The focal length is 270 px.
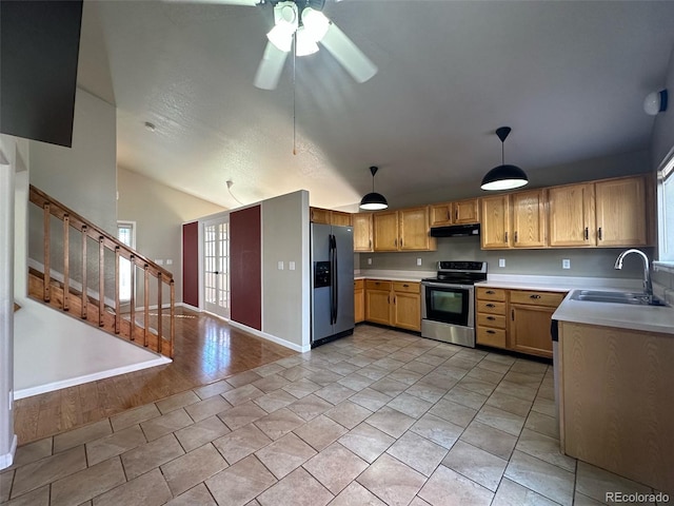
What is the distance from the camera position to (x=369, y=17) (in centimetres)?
195

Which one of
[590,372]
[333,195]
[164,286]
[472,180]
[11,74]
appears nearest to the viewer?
[11,74]

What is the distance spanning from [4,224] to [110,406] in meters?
1.67

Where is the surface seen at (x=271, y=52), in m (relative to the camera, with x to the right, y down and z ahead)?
(-0.58, -1.77, 2.41)

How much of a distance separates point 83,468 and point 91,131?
156 inches

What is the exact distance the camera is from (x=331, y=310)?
13.6ft

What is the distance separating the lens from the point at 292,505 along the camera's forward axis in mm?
1424

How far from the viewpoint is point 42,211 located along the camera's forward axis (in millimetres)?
3410

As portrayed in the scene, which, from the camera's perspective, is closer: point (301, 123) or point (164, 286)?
point (301, 123)

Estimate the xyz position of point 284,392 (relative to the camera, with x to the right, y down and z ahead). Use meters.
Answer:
(-0.50, 1.33, 2.61)

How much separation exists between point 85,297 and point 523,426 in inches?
168

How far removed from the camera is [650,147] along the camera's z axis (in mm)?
2947

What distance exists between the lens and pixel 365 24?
201 cm

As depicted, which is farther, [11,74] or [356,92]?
[356,92]

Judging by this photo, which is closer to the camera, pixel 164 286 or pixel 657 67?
pixel 657 67

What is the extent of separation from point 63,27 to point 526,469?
10.3ft

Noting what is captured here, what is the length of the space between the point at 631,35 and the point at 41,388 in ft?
18.7

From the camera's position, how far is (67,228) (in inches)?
113

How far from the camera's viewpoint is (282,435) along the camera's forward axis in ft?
6.50

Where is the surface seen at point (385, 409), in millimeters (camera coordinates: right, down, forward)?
(418, 1334, 2332)

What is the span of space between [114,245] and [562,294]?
17.1 ft

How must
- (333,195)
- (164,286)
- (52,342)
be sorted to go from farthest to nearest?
(164,286), (333,195), (52,342)

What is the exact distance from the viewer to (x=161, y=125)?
13.6ft
